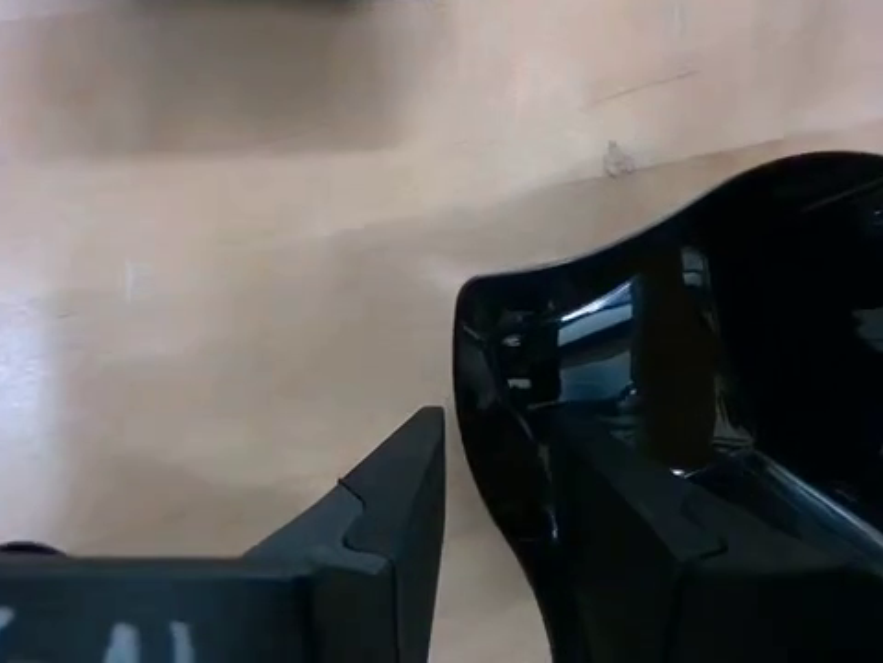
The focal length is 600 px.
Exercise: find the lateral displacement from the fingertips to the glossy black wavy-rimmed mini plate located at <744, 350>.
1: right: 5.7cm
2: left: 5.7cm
1: right: 5.7cm
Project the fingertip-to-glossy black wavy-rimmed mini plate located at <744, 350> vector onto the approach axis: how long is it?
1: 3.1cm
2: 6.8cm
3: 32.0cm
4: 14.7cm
1: 3.1cm
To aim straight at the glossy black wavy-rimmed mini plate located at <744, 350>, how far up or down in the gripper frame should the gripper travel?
Up: 0.6cm.
